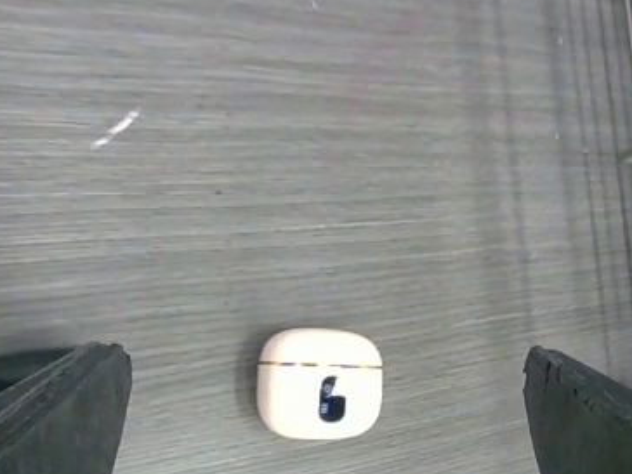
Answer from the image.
Measured side to side, is the charging case larger than 90 mm? Return a boolean.
False
Work out how far the charging case is from the camera's viewpoint. I need it in millimeters. A rough figure will do.
The charging case sits about 269 mm away.
